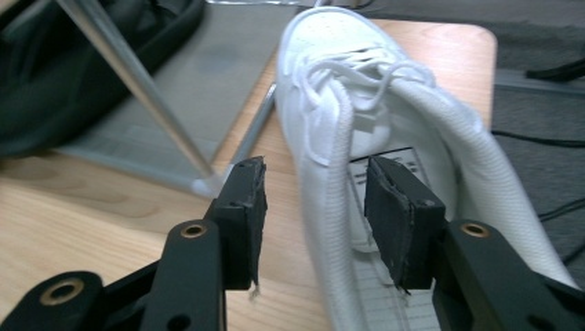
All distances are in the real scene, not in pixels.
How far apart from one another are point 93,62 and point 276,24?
18.0cm

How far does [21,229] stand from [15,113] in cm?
10.3

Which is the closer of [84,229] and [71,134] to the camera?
[84,229]

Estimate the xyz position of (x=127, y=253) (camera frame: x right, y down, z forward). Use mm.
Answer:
(-117, 63, 213)

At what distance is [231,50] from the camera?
31.0 cm

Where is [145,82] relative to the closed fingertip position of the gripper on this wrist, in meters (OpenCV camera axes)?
(-0.071, -0.042, 0.015)

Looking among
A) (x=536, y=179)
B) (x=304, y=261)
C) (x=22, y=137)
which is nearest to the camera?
(x=304, y=261)

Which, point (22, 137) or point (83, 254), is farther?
point (22, 137)

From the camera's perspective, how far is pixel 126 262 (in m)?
0.21

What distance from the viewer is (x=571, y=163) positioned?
0.85m

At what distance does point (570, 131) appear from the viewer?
89.4 centimetres

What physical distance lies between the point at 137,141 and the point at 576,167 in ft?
3.60

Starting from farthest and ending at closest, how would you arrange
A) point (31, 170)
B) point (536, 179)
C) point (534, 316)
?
point (536, 179) > point (31, 170) > point (534, 316)

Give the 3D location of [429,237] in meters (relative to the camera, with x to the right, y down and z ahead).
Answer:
(0.033, 0.018, 0.072)

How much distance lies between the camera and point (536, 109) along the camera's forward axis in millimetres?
952

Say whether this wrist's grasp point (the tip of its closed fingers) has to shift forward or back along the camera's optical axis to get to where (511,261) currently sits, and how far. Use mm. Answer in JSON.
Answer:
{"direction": "back", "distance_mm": 54}

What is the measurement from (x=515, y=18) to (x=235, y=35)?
1.33 metres

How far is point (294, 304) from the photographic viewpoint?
177mm

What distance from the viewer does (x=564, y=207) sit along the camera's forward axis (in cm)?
79.1

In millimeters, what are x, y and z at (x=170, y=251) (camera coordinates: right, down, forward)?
(-26, 18, 63)

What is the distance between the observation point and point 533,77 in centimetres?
100.7

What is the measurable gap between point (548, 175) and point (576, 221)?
0.14m

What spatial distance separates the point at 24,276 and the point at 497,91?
1.24m

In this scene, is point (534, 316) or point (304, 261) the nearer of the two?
point (534, 316)

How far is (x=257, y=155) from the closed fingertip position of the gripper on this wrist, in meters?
0.13

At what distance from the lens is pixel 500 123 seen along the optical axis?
0.95m

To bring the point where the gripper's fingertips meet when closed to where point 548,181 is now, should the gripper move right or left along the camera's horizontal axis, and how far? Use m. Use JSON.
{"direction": "right", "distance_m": 0.709}
